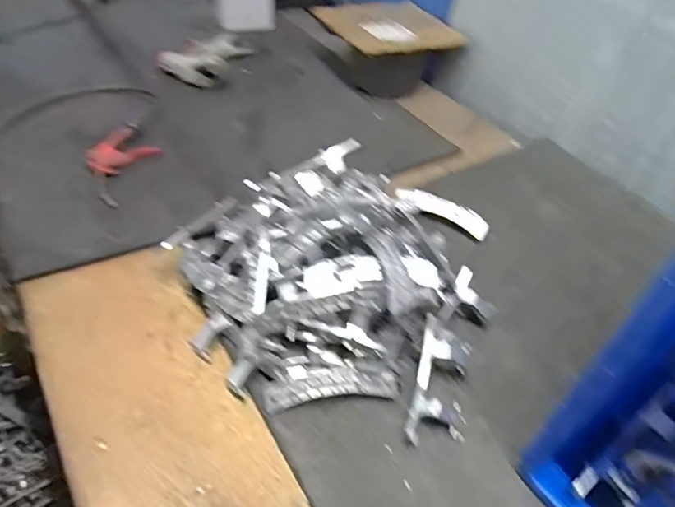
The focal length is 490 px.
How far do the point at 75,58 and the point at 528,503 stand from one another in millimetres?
1411

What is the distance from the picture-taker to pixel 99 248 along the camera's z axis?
70.8 cm

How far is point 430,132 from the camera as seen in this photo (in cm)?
100.2

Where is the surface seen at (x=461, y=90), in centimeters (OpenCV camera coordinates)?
(30.3, -39.6, 119.8)

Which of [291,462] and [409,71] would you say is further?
[409,71]

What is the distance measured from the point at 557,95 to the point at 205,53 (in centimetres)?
76.7

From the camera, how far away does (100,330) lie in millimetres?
628

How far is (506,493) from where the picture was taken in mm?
533

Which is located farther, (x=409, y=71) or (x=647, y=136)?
(x=409, y=71)

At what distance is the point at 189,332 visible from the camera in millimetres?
633

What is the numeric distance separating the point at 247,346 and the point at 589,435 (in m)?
0.378

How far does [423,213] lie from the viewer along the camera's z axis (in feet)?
2.590

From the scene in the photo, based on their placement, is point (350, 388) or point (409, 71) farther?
point (409, 71)

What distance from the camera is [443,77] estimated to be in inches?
48.32

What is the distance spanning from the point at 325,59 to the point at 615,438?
1.054 metres

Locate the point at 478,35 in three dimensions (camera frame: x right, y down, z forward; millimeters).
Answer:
(315, -484, 1093)

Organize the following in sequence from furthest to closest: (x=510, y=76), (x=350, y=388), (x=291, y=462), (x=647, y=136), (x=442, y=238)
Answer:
1. (x=510, y=76)
2. (x=647, y=136)
3. (x=442, y=238)
4. (x=350, y=388)
5. (x=291, y=462)

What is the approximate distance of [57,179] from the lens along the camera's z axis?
834 mm

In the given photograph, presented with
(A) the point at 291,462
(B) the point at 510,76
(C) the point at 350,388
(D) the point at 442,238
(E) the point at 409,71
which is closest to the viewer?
(A) the point at 291,462

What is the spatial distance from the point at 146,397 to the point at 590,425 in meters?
0.490

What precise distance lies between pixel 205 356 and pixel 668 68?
0.873 metres

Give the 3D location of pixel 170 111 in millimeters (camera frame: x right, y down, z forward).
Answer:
(-344, -292, 1012)

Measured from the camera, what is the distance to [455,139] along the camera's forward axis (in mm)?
1039
